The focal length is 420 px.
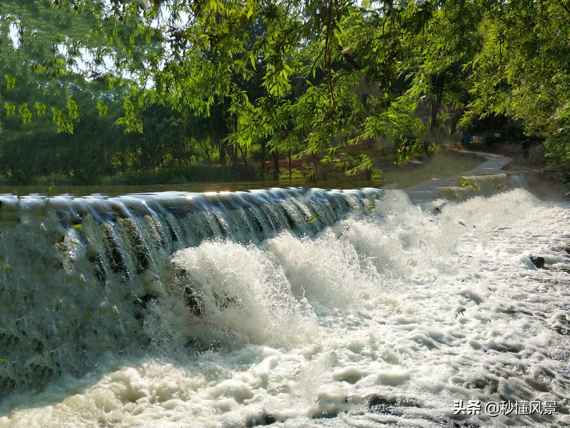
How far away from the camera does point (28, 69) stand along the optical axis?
1159cm

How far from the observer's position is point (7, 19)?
5689mm

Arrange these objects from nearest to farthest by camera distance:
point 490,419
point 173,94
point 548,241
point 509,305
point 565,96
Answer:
point 490,419 → point 173,94 → point 509,305 → point 565,96 → point 548,241

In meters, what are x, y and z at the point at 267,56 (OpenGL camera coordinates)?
(-0.14, 1.25, -3.34)

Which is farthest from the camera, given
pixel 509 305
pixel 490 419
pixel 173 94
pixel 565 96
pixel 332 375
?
pixel 565 96

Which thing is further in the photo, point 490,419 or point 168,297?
point 168,297

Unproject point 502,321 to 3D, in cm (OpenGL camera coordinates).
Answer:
(302, -149, -581)

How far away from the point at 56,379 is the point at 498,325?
5453 mm

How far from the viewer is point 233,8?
3685 millimetres

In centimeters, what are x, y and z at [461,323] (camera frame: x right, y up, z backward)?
(246, -152, -581)

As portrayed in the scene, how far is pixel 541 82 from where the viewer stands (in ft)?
27.5

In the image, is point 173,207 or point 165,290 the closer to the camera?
point 165,290

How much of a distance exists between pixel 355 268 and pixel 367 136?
16.7 feet

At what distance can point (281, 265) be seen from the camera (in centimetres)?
746

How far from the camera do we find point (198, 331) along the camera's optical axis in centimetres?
542

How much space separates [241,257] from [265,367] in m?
2.15

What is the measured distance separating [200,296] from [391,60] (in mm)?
4105

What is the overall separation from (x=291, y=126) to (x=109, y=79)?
19001 millimetres

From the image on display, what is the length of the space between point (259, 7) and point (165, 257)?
13.9ft

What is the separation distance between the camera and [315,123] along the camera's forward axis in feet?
11.0

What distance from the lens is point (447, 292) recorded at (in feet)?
23.6

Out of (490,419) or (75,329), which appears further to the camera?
(75,329)

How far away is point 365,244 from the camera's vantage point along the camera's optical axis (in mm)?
9618
